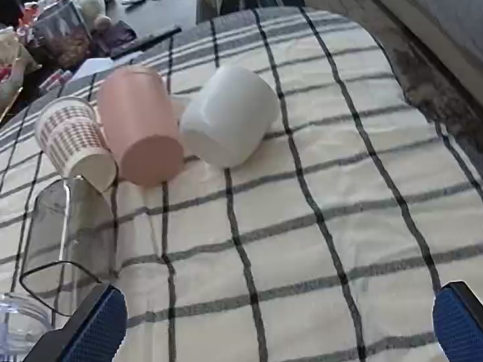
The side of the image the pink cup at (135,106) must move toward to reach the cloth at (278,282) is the right.
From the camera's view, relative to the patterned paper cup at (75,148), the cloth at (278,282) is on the right.
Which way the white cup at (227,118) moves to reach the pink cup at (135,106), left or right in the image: left.
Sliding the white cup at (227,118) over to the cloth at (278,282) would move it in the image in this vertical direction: down.
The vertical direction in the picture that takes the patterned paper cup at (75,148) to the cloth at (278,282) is down.
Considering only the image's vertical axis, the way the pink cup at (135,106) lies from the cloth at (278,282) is up.
